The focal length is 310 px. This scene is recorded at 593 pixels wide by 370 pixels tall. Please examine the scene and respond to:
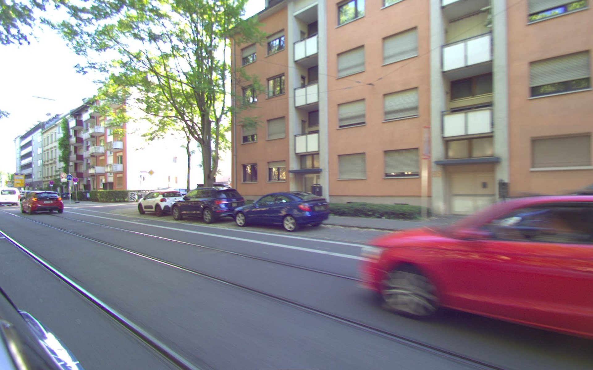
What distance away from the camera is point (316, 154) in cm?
1903

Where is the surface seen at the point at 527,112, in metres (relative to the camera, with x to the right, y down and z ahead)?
(9.15, -2.71, 11.97)

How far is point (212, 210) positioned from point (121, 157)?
112ft

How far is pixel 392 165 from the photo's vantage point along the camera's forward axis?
1573 centimetres

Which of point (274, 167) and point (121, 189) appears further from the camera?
point (121, 189)

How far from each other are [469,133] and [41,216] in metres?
24.3

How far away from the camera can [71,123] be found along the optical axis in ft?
171

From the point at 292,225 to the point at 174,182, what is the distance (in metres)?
35.9

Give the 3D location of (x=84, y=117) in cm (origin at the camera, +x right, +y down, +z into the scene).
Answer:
(-3175, -984, 4711)

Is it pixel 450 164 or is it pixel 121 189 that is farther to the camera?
pixel 121 189

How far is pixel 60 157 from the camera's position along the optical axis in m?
54.6

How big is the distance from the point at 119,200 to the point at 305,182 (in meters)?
25.3

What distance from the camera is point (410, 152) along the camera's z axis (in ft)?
49.7

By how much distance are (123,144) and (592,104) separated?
139ft

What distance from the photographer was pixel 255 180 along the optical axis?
2306 centimetres

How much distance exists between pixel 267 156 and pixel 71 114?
49.2m

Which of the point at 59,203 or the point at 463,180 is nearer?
the point at 463,180

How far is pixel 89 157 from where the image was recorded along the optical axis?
4533 cm

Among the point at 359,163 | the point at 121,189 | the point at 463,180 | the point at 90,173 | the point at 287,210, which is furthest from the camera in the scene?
the point at 90,173

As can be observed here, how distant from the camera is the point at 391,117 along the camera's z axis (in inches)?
620

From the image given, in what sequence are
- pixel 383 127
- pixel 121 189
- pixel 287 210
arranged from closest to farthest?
pixel 287 210, pixel 383 127, pixel 121 189

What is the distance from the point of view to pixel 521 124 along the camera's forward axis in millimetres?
12082

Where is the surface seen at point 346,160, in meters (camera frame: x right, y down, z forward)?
(3.10, -1.32, 17.50)
